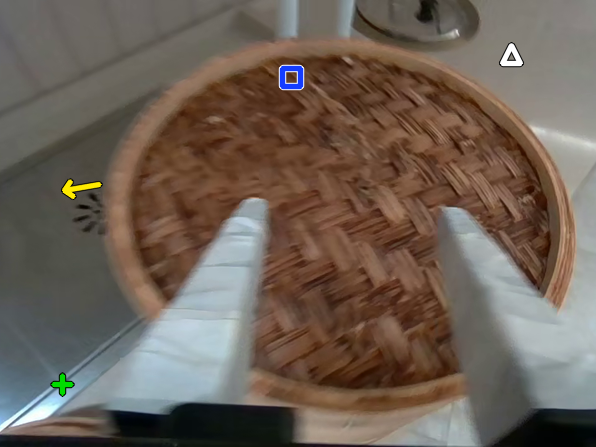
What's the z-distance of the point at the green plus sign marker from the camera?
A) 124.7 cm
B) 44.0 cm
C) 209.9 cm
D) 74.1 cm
B) 44.0 cm
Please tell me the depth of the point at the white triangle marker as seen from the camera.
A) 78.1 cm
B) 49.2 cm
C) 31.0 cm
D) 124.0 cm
A) 78.1 cm
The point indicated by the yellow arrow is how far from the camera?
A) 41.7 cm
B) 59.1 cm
B) 59.1 cm
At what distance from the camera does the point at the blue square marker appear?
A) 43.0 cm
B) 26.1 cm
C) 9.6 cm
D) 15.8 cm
B) 26.1 cm
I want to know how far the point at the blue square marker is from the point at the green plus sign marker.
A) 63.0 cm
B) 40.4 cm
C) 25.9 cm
B) 40.4 cm
